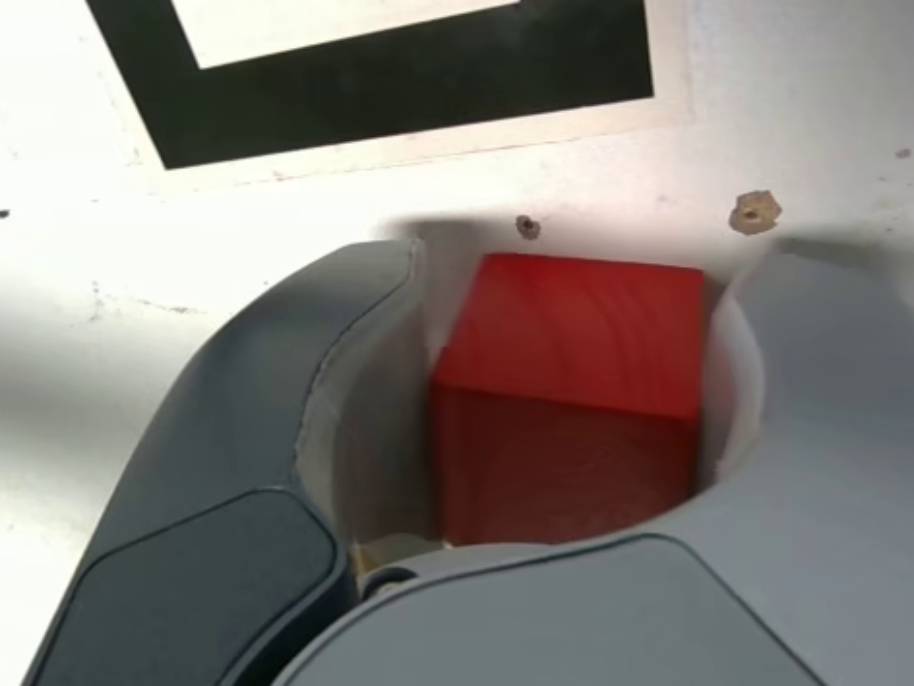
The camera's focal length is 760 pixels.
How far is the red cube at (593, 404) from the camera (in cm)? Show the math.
Real size ≈ 3.9 cm
Opposite edges: (430, 396), (697, 410)
Size in the image = √((697 - 430)² + (410 - 396)²) = 267 px
Depth = focal length × real size / size in the image = 760 × 3.9 / 267 = 11.1 cm
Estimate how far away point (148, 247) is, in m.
0.172
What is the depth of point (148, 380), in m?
0.202
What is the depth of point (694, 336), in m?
0.118
